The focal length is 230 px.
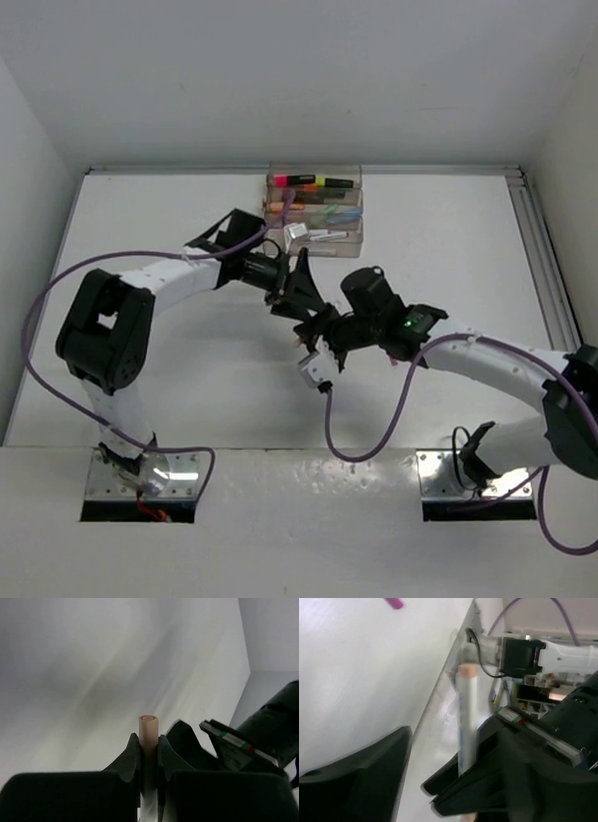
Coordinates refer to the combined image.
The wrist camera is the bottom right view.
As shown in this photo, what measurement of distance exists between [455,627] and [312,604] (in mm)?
296

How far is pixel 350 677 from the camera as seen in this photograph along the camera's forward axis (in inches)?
9.69

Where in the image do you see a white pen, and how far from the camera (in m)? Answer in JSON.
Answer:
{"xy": [467, 715], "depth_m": 0.143}

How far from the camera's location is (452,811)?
0.149 m

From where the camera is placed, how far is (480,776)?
0.477 ft

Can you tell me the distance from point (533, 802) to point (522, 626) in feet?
2.650

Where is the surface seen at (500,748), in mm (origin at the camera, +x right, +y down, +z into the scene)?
(33, 24, 141)

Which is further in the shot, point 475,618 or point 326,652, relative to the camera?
point 475,618

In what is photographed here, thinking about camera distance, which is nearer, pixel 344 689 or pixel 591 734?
pixel 591 734

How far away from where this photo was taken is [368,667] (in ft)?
0.873

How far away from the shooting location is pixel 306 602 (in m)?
0.191

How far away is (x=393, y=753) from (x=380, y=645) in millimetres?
196

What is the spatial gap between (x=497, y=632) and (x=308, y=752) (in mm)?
651

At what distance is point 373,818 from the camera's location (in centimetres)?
9.4

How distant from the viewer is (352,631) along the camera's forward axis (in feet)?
0.776

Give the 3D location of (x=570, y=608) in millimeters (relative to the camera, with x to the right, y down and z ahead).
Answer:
(374, -309, 654)

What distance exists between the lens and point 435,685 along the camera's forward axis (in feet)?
1.375

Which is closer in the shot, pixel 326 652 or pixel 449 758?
pixel 326 652
